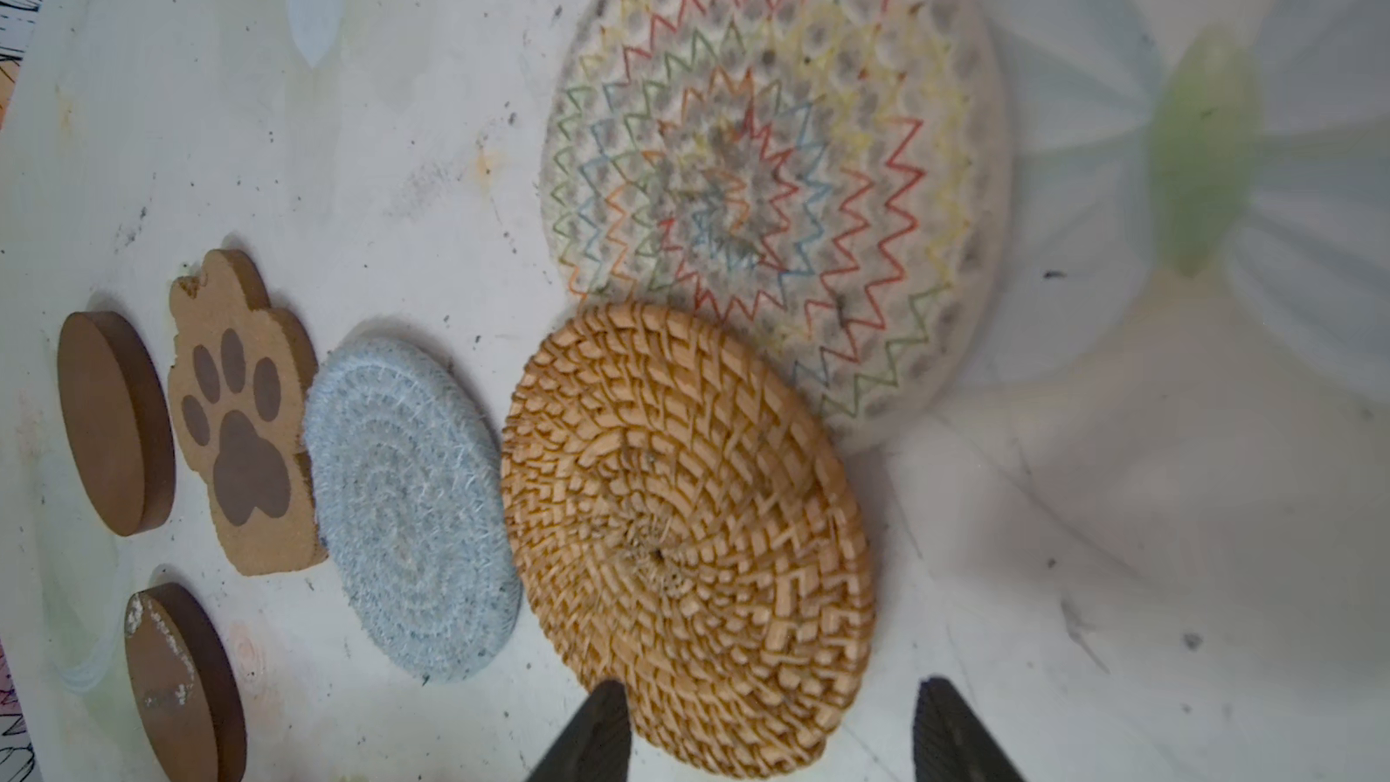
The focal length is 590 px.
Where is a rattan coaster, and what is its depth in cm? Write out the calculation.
Location: (684, 539)
Edges: (599, 306), (778, 775)
Apparent span = √((778 − 599)² + (775 − 306)²) = 502 px
Real span ≈ 10.6 cm
Depth = focal length × real span / apparent span = 590 × 10.6 / 502 = 12.5 cm
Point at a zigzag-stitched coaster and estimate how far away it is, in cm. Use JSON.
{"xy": [767, 121], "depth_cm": 11.5}
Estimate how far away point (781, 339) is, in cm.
12.1
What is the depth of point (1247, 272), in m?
0.09
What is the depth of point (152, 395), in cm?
28.2
